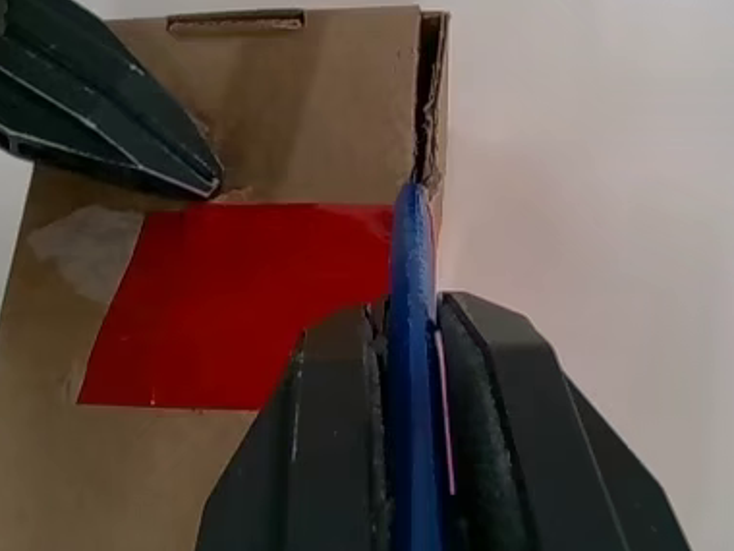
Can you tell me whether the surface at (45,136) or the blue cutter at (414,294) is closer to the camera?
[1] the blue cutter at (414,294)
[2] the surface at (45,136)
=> 1
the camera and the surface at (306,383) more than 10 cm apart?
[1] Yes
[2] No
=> 2
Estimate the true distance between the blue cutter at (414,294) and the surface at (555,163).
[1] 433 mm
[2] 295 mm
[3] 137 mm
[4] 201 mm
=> 3
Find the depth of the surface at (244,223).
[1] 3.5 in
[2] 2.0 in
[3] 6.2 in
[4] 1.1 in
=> 3
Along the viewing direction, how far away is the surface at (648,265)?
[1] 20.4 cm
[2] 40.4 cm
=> 1
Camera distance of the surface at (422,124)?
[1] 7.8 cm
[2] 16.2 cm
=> 2
